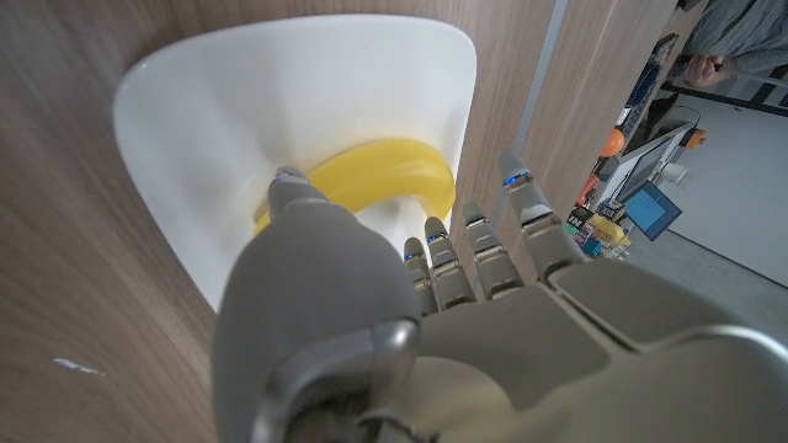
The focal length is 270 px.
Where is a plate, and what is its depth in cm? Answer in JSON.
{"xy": [246, 100], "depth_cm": 12.7}
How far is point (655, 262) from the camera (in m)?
1.70
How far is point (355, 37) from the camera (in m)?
0.14
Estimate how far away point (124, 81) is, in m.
0.10
